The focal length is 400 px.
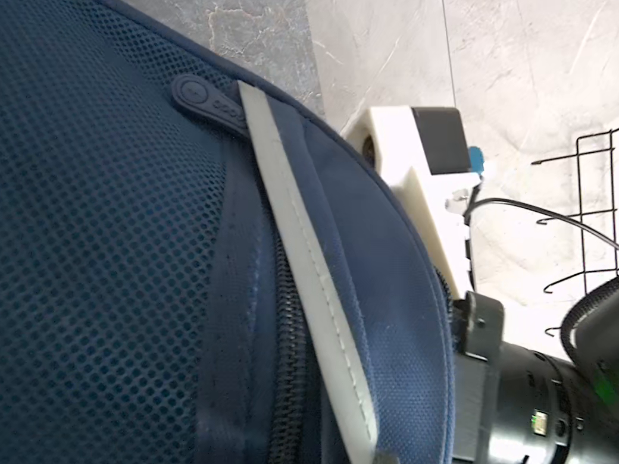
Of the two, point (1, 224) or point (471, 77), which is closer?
point (1, 224)

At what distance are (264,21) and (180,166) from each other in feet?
1.394

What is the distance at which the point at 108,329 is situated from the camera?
0.093 metres

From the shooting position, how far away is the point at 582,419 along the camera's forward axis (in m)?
0.130

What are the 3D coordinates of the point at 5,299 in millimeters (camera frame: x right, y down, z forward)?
(-61, 13, 91)

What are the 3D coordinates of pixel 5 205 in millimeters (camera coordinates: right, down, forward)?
(-63, -5, 96)

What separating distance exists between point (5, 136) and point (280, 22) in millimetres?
466

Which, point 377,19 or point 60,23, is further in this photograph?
point 377,19

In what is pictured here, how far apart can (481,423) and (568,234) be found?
0.506 metres

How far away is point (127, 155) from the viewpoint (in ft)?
0.353

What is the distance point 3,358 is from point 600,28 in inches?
24.44

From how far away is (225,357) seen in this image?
3.72 inches

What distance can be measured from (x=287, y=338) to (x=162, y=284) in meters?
0.031

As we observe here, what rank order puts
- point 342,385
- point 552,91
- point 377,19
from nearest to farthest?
point 342,385, point 552,91, point 377,19

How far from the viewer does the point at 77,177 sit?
10.1 centimetres

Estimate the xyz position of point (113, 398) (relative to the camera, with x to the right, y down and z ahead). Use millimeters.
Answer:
(-40, 33, 89)

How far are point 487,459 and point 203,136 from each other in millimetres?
131

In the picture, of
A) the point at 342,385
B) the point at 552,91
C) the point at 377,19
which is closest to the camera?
the point at 342,385

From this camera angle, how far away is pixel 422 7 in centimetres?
56.4

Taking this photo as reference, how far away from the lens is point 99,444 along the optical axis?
8.6cm

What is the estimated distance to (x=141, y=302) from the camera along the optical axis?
0.316ft

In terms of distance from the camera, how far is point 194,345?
0.311 ft

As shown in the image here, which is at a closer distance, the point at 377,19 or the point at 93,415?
the point at 93,415
